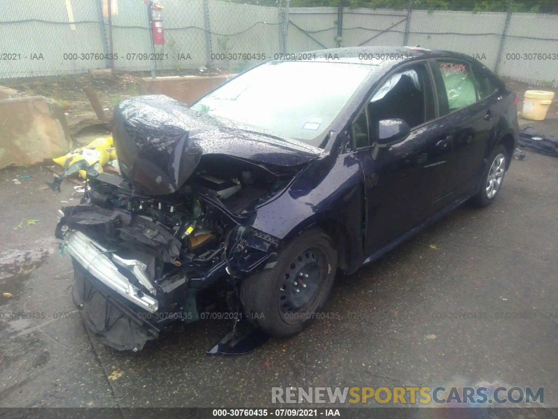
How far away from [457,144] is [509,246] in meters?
1.21

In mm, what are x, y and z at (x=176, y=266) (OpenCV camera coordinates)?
(-601, 333, 2354)

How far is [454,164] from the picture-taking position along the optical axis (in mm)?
3723

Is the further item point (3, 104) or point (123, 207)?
point (3, 104)

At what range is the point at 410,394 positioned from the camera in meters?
2.37

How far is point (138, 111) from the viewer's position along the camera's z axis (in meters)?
2.73

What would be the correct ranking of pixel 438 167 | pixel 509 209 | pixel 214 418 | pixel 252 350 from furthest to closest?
pixel 509 209 > pixel 438 167 > pixel 252 350 > pixel 214 418

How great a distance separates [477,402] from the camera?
2330 mm

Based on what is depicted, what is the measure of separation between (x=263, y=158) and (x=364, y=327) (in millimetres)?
1433

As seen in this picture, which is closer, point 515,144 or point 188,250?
point 188,250

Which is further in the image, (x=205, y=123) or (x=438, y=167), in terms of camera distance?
(x=438, y=167)

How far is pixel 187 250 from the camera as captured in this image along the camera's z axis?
242 cm

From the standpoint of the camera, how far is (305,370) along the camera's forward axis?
2.51m

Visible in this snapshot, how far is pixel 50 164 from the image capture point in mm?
5730

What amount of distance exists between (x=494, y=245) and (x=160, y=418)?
11.2 ft

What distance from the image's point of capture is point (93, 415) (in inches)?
86.6

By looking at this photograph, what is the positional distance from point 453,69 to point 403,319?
243 cm

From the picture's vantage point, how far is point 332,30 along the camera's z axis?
51.8 feet

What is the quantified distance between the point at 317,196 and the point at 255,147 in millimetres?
514

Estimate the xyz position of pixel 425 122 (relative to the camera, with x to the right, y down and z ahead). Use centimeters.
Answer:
(123, -73, 337)

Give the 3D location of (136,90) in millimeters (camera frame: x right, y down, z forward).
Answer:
(-3524, -2949, 9922)

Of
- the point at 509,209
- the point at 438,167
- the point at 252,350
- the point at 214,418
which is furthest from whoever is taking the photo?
the point at 509,209

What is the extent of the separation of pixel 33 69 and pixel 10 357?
9.53 meters
